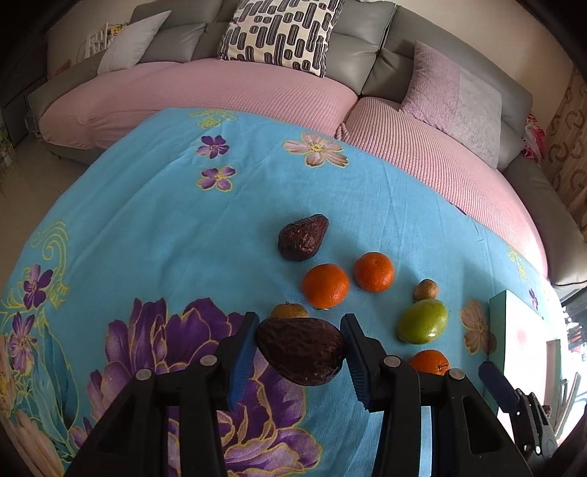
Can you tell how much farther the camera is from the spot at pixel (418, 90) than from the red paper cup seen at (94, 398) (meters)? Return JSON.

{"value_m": null}

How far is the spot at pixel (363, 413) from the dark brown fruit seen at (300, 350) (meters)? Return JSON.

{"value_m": 0.099}

